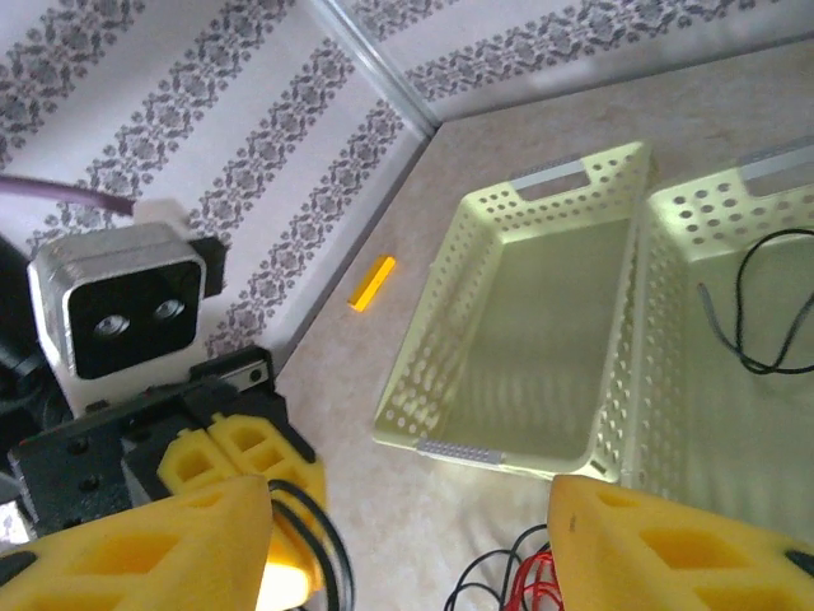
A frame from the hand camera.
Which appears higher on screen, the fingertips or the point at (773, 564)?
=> The fingertips
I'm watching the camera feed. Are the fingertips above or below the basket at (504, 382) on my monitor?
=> Below
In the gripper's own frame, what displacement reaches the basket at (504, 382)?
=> 3.7 inches to the right / 7.8 inches down / 13.1 inches forward
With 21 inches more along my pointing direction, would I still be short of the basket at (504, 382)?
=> No
